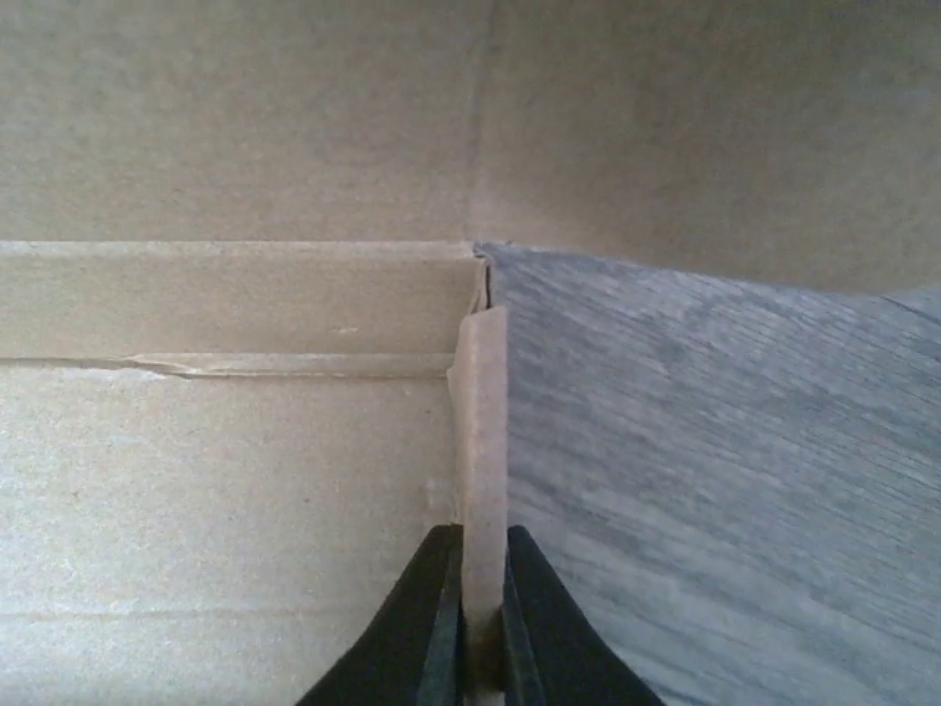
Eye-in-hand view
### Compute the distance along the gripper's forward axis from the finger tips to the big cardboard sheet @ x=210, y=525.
20 millimetres forward.

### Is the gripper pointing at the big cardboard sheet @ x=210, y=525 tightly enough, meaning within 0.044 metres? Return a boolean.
false

